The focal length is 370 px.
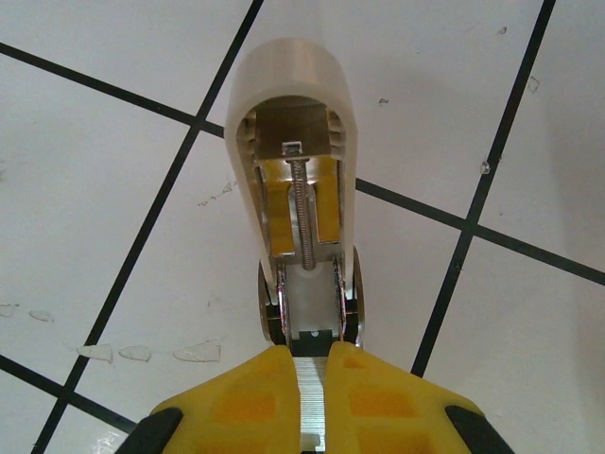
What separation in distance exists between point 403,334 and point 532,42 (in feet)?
0.368

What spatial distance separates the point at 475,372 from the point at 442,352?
11 mm

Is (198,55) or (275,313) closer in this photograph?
(275,313)

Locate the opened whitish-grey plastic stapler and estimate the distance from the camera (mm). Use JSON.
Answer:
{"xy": [294, 85], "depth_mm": 52}

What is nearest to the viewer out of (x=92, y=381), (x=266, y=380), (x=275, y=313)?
(x=266, y=380)

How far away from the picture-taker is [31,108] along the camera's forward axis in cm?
13.8

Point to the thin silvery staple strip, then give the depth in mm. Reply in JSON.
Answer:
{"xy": [312, 398], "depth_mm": 112}

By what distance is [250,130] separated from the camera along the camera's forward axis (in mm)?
62

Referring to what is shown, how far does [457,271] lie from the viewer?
119 mm

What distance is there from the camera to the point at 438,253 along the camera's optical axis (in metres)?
0.120

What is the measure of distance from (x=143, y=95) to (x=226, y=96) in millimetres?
31

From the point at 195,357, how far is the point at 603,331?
127mm

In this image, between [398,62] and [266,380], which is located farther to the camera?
[398,62]

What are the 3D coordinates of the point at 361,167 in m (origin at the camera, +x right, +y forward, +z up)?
(0.020, 0.127, 0.021)

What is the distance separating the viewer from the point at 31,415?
0.119m

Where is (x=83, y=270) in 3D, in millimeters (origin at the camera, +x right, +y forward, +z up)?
(-74, 126, -14)

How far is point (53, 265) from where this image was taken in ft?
0.418

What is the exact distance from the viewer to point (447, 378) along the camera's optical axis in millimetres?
114

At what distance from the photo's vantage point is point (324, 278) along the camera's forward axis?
0.096 metres
